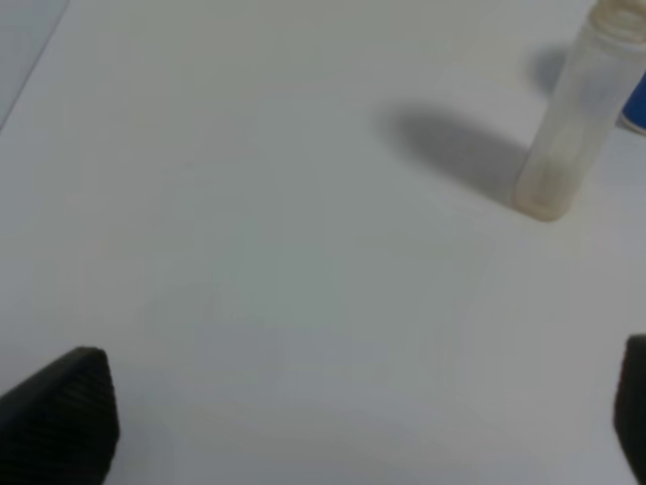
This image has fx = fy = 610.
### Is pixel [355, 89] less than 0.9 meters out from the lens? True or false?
true

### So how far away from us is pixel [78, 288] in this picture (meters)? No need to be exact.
I'd say 0.38 meters.

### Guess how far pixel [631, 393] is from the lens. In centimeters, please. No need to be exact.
I'd estimate 12 centimeters.

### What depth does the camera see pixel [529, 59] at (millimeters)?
I'd say 556 millimeters.

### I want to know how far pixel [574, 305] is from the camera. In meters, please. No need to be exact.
Roughly 0.40 meters.

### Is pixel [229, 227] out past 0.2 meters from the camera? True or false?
true

